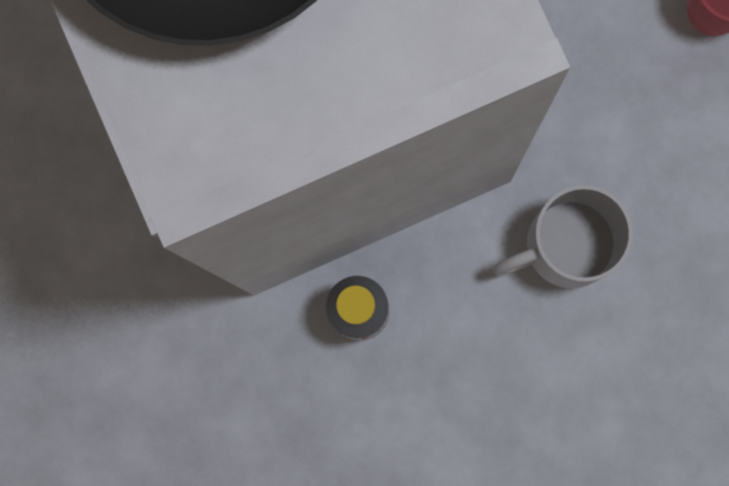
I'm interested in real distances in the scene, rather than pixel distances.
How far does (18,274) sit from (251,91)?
22.09 inches

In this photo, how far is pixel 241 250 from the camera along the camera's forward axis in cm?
99.6

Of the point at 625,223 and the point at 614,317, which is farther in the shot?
the point at 614,317

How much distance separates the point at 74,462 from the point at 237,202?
559 mm

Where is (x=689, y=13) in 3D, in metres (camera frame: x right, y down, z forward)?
(0.280, -0.198, 1.329)

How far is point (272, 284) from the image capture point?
1310 mm

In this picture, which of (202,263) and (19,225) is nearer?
(202,263)

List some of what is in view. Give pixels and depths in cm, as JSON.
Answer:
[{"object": "bottle", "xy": [358, 307], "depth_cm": 121.9}]

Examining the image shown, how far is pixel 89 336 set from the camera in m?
1.337

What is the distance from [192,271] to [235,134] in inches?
19.93

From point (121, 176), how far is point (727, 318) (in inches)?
21.19

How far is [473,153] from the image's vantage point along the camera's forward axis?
40.62 inches

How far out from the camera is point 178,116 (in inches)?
33.40

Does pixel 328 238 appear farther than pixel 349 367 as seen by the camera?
No

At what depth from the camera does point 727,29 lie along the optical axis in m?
1.294

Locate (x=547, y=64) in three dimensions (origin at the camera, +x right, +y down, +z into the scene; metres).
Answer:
(0.100, -0.097, 0.844)

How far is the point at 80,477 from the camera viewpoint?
1.327 metres

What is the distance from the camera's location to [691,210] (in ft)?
4.370
